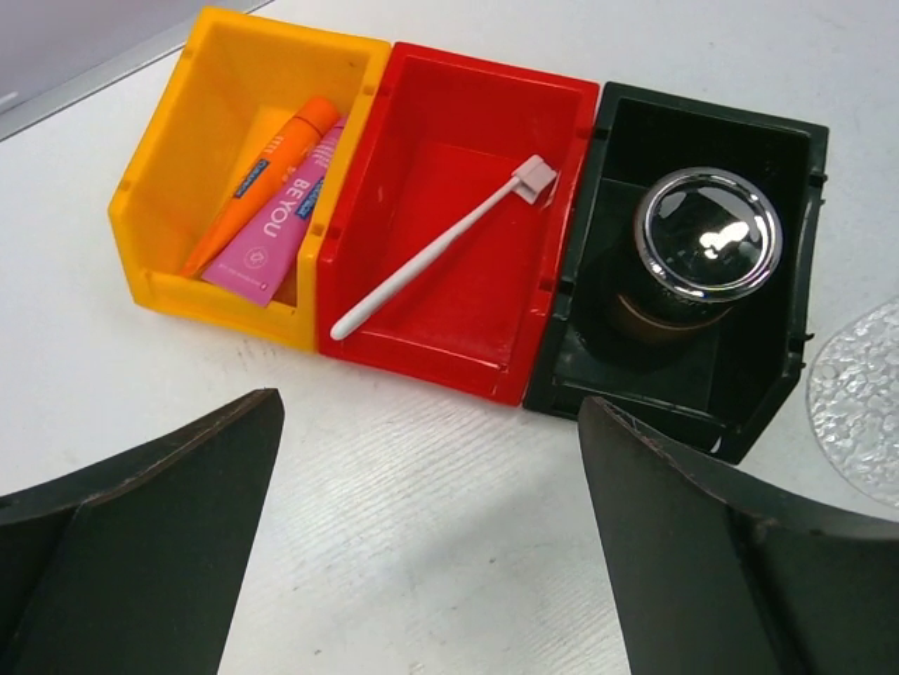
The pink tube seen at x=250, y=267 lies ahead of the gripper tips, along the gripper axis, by 6 inches.
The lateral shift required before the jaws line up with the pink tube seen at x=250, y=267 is 4 inches left.
